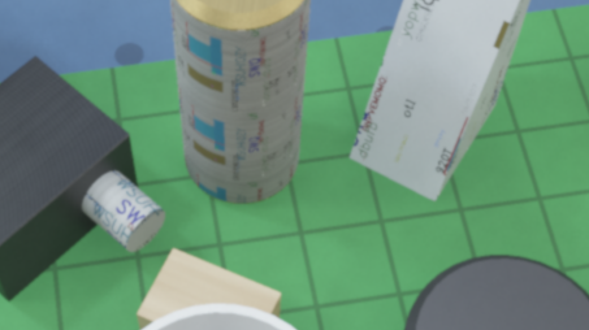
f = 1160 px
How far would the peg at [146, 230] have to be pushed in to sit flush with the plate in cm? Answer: 2.8
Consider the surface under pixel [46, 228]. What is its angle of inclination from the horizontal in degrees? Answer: 90
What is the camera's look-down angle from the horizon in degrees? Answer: 58
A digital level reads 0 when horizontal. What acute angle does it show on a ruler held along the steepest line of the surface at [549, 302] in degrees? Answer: 0
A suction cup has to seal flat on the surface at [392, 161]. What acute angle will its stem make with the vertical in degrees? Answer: 67
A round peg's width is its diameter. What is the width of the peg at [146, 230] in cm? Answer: 2.3
